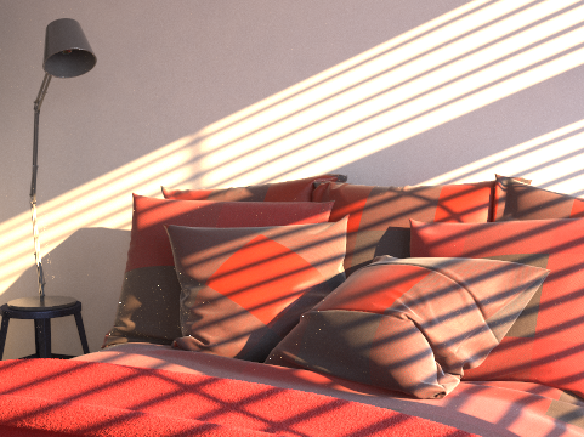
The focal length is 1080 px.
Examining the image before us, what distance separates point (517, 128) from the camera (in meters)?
3.75

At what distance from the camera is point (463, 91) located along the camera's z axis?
150 inches

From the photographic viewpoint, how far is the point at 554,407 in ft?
9.06

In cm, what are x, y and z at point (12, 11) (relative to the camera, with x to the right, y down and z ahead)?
(-124, -92, 472)

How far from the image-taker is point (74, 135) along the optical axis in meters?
4.63

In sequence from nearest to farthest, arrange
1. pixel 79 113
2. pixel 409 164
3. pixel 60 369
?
pixel 60 369 → pixel 409 164 → pixel 79 113

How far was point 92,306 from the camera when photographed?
4.66 meters

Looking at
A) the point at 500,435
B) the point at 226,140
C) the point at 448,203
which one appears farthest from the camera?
the point at 226,140

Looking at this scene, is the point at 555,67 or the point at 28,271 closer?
the point at 555,67

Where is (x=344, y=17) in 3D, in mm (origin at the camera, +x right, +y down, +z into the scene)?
(194, -748, 4004)

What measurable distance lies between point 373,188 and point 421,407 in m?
1.24

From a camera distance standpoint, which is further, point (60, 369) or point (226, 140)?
point (226, 140)

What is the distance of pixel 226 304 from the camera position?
10.8 feet

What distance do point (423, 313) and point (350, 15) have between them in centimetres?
151

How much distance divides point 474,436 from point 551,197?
4.67 feet

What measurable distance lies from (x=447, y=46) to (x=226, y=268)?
1.17 meters

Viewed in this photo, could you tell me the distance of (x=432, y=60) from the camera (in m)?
3.86

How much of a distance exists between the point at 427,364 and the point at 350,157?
4.56ft

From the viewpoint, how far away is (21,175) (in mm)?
4783

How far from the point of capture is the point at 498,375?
297cm

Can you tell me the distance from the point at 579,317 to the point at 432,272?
0.41 m

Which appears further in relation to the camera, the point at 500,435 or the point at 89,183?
the point at 89,183

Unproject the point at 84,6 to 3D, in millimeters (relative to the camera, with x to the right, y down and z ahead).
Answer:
(-883, -901, 4543)
